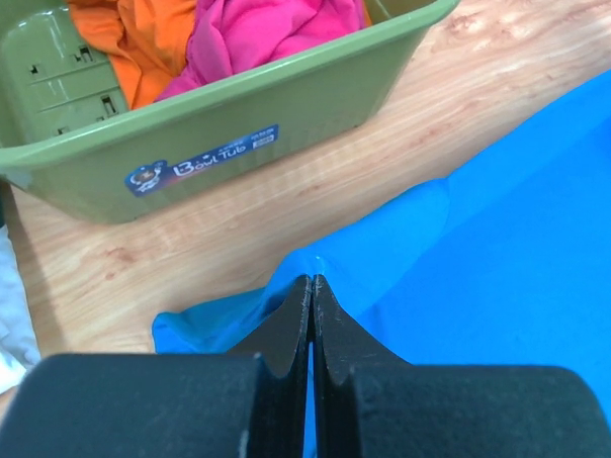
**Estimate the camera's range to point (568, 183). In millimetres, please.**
409 mm

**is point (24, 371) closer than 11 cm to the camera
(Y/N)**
N

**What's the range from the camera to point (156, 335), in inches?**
12.5 in

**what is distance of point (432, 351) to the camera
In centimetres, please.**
34.7 cm

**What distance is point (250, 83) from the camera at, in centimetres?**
22.5 cm

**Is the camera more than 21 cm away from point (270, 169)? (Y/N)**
Y

